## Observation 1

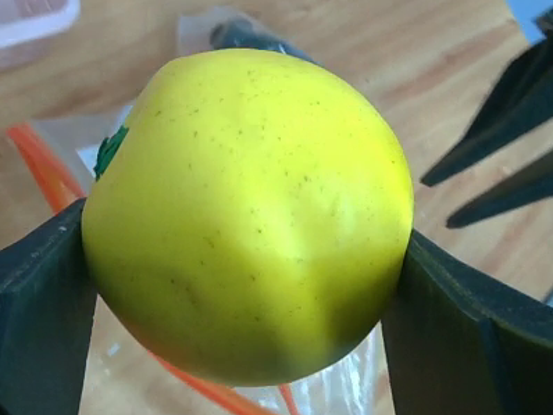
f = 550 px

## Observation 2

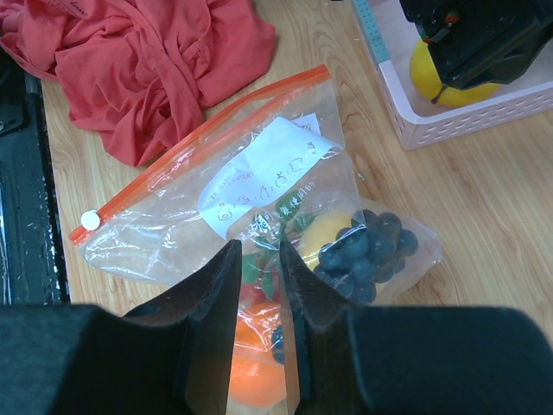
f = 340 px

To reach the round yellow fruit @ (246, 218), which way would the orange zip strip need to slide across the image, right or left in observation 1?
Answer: right
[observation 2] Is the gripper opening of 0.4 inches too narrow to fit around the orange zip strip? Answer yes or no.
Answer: yes
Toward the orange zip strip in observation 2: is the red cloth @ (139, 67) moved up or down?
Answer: down
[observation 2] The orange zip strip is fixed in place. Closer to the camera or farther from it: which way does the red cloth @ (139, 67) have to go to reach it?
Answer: closer
